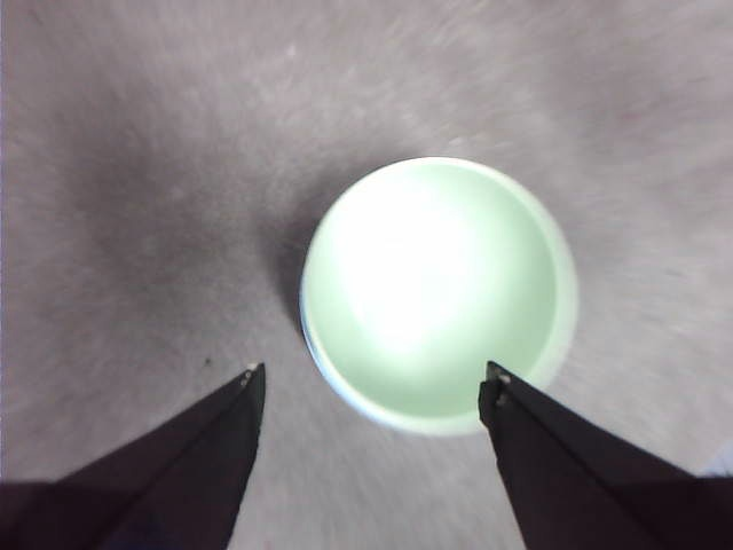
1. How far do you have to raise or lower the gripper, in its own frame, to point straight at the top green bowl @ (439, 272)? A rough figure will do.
Down: 5 cm.
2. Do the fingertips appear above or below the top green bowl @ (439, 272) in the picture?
Below.
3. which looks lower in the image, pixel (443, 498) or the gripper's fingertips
Pixel (443, 498).
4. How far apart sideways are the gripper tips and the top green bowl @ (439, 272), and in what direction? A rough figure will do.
Right: 4 cm.
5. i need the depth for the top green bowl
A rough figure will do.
About 35 cm.
